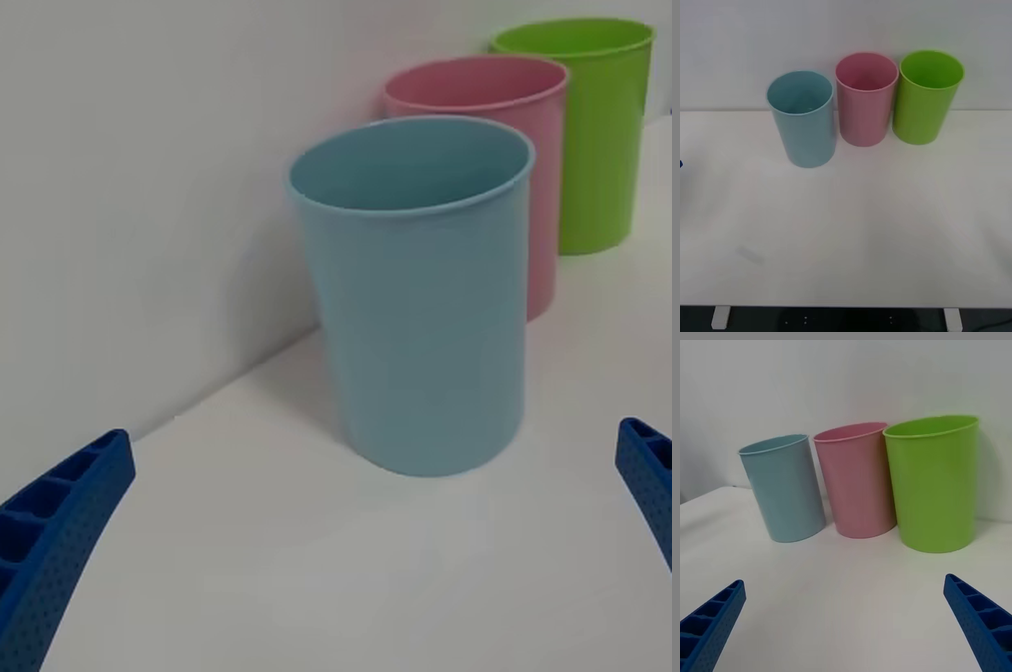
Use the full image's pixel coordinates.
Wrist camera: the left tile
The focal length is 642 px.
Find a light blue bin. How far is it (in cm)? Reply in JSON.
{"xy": [420, 309], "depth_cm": 39.5}
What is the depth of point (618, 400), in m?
0.520
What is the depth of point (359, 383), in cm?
44.8
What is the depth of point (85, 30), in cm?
42.7
